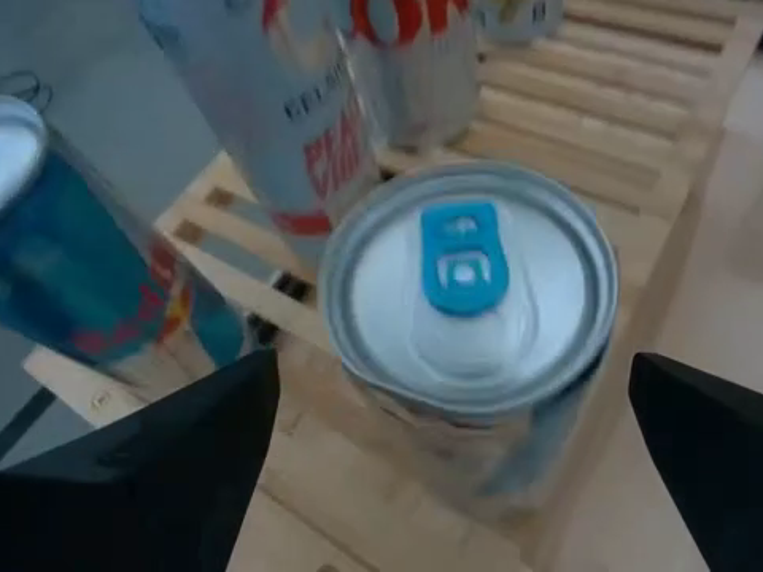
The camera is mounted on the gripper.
Prompt: In a left-to-right mirrored copy of this picture, which half holds the blue can at [19, 239]: left or right?
Response: right

Prompt: Which should a helper touch first if told to work through the objects from left to right in this photo, the white-and-red can at [307, 110] or the blue can at [19, 239]?
Response: the blue can

